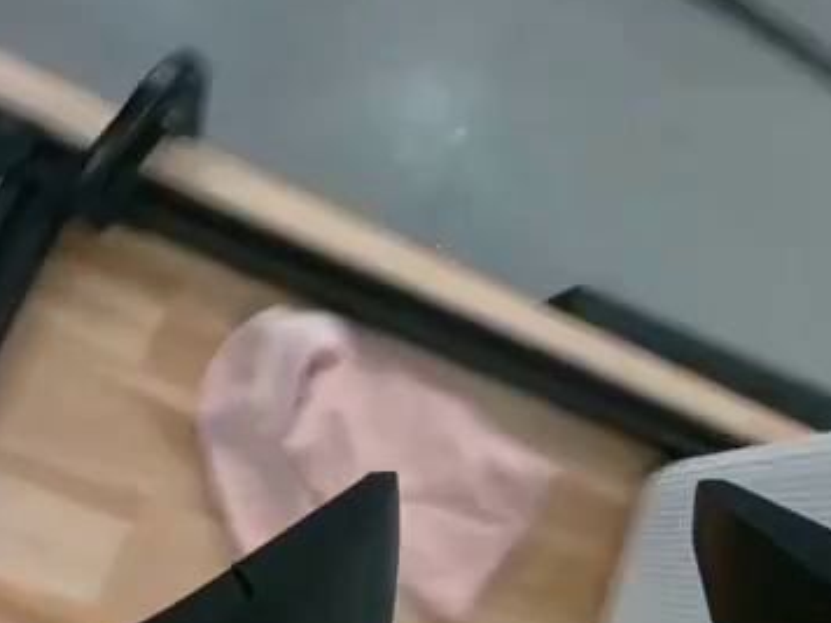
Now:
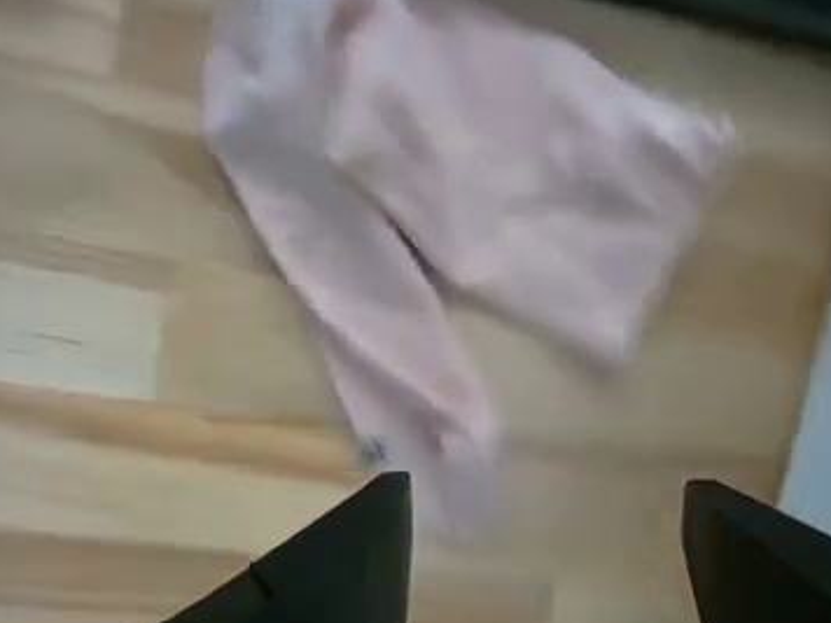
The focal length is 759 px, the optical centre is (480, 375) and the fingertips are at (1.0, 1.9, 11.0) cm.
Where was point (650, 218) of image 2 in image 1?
[493, 519]
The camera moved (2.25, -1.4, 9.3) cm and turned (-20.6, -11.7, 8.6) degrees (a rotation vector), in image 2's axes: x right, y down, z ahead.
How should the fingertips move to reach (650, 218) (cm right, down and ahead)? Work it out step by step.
Match in image 1: (493, 519)
Lens distortion: small, but there's too little parallax to triangulate reliably
Depth ≈ 23.7 cm
Right of the camera = (x - centre x) × depth / focal length = (650 - 480) × 23.7 / 759 = 5.3 cm
Down from the camera = (y - centre y) × depth / focal length = (218 - 375) × 23.7 / 759 = -4.9 cm
From the fingertips = (right, down, depth) - fingertips = (5.3, -4.9, 23.7) - (1.0, 1.9, 11.0) = (4.3, -6.8, 12.7) cm
Between the fingers? no
